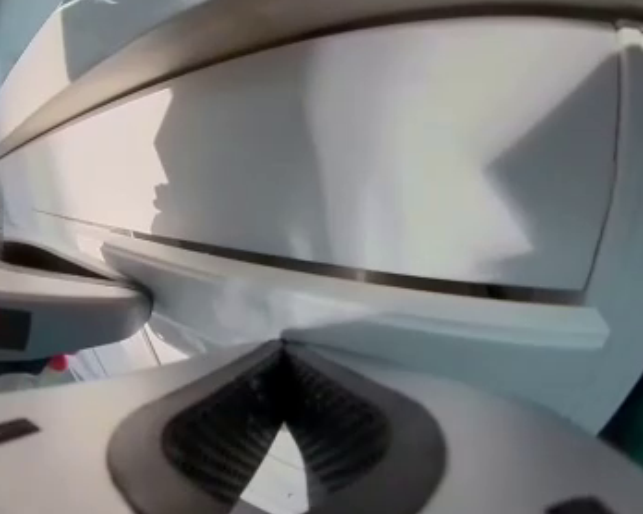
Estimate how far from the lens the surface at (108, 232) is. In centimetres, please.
17.8cm.
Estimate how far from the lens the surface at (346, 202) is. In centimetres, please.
10.9cm.
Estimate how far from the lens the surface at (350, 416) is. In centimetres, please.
8.2cm.
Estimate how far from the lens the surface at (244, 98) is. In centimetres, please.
10.2cm.
